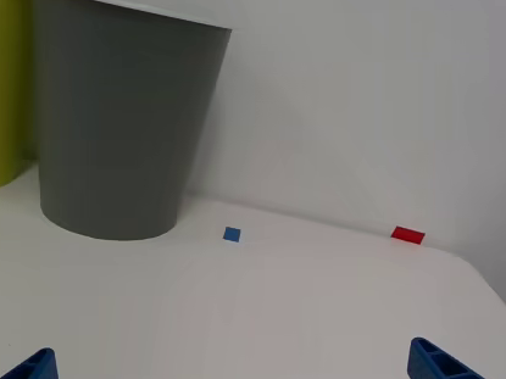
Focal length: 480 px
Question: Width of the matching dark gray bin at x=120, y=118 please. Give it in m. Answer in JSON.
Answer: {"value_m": 0.160}

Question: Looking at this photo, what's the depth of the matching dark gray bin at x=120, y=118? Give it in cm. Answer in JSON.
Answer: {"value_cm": 44.0}

